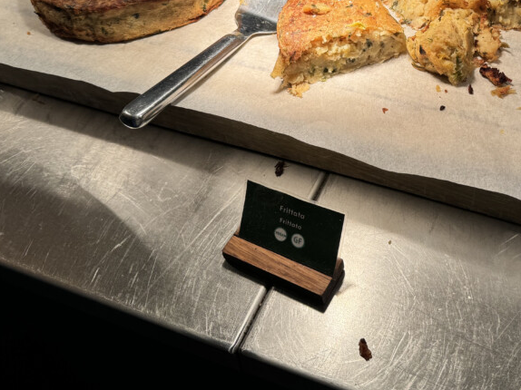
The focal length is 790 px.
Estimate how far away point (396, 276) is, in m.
0.578
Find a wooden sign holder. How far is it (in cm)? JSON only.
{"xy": [284, 269], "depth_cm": 56.3}
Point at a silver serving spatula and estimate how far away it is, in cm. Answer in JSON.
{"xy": [247, 15], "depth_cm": 69.3}
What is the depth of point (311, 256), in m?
0.556
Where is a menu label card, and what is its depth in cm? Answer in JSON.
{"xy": [291, 228], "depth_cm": 55.5}
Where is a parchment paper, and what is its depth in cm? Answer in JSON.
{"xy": [364, 94], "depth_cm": 63.8}
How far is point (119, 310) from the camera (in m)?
0.569
